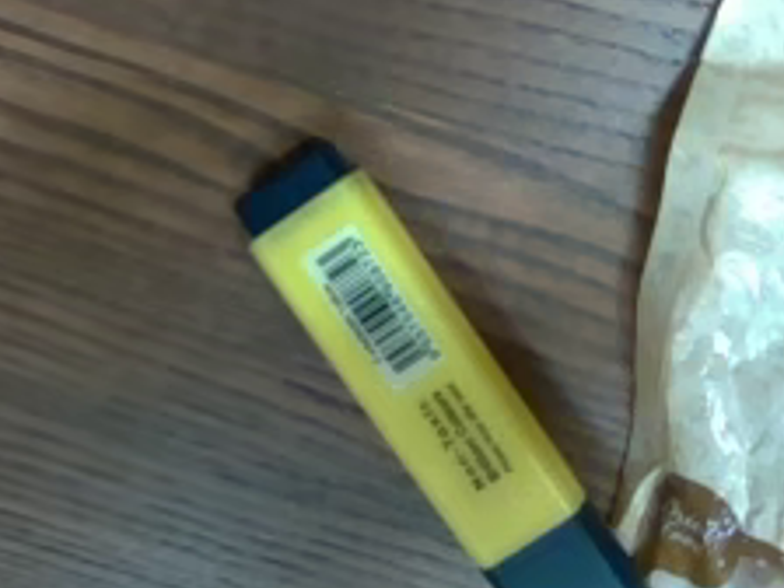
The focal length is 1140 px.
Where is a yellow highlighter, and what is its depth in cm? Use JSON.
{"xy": [344, 264], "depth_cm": 20.4}
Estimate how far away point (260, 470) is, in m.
0.229
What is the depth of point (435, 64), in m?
0.213
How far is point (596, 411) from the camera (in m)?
0.228
